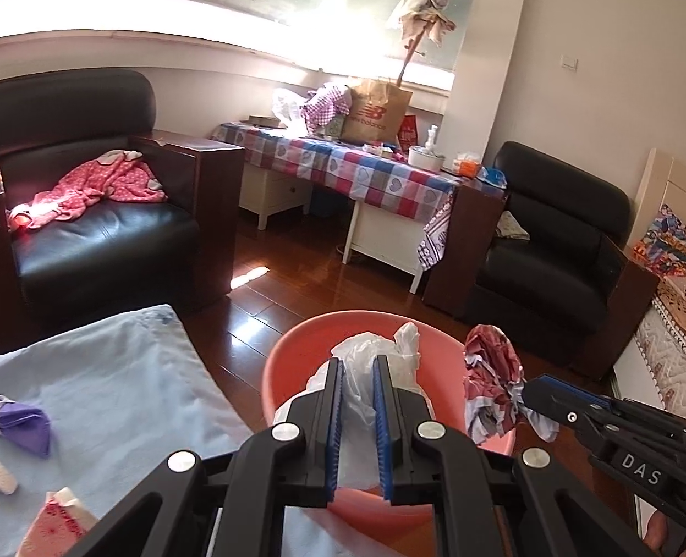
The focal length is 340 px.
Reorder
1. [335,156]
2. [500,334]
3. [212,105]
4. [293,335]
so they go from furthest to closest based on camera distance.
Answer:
[212,105]
[335,156]
[293,335]
[500,334]

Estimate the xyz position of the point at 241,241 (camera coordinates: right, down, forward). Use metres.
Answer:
(-0.503, -0.182, 1.619)

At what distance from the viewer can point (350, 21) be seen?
1815mm

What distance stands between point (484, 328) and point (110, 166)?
1181mm

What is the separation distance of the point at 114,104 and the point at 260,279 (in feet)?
3.080

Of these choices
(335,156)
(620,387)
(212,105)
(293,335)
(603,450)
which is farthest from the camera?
(212,105)

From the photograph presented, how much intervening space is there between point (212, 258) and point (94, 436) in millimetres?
898

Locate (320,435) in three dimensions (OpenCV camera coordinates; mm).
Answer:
(-6, 40, 80)

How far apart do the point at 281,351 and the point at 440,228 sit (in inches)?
42.93

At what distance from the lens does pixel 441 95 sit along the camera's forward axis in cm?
171.7

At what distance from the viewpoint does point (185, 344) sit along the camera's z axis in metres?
0.313

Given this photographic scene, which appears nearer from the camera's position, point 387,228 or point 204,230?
point 204,230

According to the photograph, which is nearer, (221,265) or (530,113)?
(221,265)

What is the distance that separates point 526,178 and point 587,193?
1.125 feet

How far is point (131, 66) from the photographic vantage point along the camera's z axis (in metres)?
0.992

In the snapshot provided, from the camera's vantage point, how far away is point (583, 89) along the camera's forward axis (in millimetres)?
1292

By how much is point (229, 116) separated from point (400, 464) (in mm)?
1983

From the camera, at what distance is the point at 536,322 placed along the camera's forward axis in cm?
119.0

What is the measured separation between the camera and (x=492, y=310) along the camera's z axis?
126.6cm

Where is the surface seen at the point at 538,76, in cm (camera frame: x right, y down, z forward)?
(106.3, -113.0, 139.8)

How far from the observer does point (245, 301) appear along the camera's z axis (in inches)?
47.64

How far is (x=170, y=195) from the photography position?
0.955 meters

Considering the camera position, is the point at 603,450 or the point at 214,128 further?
the point at 214,128
